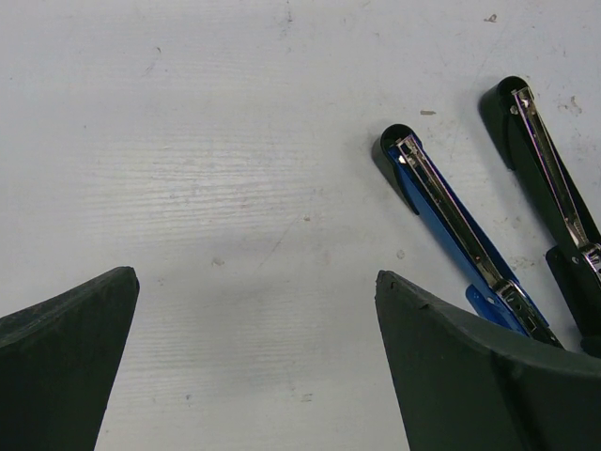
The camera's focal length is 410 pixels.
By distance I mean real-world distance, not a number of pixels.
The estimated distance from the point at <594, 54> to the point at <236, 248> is 0.330 m.
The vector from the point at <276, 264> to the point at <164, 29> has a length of 0.184 m.
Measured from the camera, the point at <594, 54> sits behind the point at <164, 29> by 0.069 m.
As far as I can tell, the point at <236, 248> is 0.289 m from the camera.
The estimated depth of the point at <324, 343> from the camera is 0.302 m.
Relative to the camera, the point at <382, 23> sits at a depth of 0.312 m.
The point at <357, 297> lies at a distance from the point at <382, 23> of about 0.206 m.
